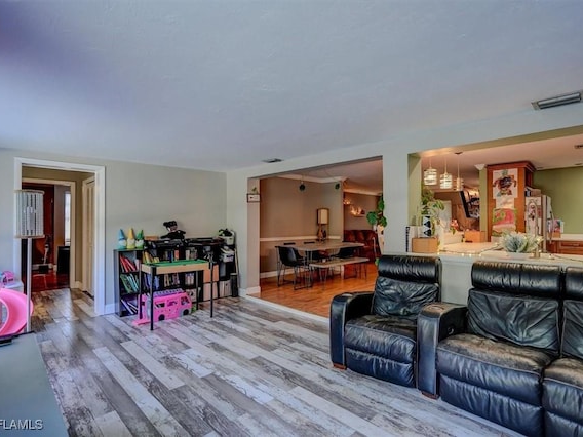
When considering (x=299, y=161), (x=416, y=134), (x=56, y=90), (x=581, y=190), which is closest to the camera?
(x=56, y=90)

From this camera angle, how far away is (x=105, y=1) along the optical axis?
1467 mm

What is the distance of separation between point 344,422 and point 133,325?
3.33 meters

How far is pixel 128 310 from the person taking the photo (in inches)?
197

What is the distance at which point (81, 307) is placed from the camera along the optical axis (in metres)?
5.43

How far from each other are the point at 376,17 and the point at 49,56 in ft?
6.15

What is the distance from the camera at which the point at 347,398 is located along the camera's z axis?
8.44 ft

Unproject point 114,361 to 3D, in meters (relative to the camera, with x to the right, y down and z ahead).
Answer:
(-1.77, 1.44, 3.33)

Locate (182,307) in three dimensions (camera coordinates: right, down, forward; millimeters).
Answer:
(-1606, 1308, 4866)

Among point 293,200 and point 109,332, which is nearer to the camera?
point 109,332

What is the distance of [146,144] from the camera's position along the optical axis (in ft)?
13.5

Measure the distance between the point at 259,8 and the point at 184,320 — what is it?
13.7 ft

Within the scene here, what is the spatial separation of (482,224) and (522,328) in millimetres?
3419

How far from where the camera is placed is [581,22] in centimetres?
157

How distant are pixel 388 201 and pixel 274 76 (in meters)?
2.21

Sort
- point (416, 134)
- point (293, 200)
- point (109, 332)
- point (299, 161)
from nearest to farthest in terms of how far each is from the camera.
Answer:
point (416, 134) < point (109, 332) < point (299, 161) < point (293, 200)

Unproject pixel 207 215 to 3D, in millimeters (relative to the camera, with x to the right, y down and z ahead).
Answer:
(-1584, -49, 6264)

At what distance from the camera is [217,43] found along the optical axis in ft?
5.93

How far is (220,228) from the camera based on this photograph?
646 cm

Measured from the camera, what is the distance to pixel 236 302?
567 cm

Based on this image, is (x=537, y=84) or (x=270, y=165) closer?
(x=537, y=84)

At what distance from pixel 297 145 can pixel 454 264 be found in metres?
2.29

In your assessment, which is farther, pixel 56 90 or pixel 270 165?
pixel 270 165
